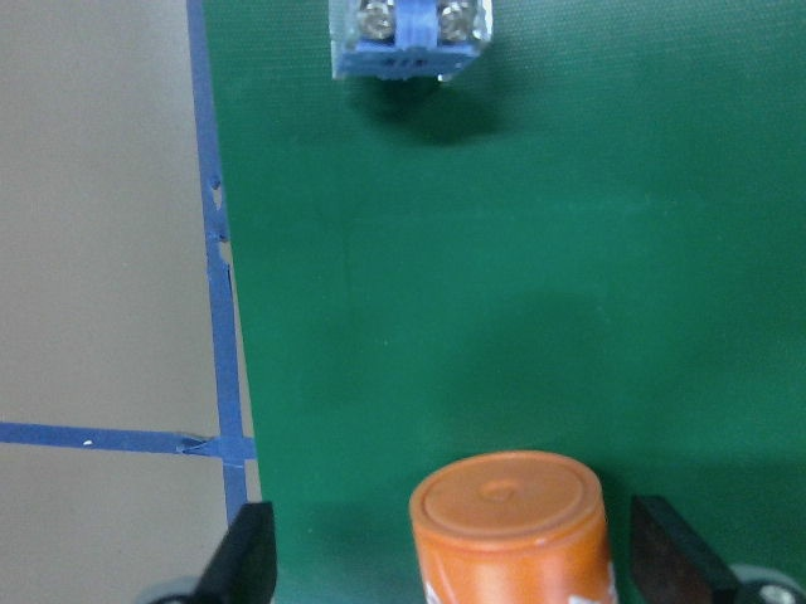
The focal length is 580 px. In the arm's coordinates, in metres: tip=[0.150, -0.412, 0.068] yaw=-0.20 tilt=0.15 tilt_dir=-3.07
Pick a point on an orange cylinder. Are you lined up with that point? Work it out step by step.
Orange cylinder: pixel (510, 505)
Where the gripper would land: (450, 516)
Gap right in the image ≈ 0.016 m
Gap up in the image ≈ 0.011 m
Image right, in the arm's axes = (cos(yaw), sin(yaw)) = (cos(-0.20), sin(-0.20)) = (0.980, -0.199)
Image up, in the arm's axes = (-sin(yaw), cos(yaw)) = (0.199, 0.980)
Move = gap right · image right + gap up · image up = 0.016 · (0.980, -0.199) + 0.011 · (0.199, 0.980) = (0.018, 0.008) m
Target = tip + move = (0.150, -0.412) + (0.018, 0.008) = (0.168, -0.404) m
Length of the move = √(0.018² + 0.008²) = 0.01970 m
Lined up (within 0.02 m)? 0.01970 < 0.02, so yes
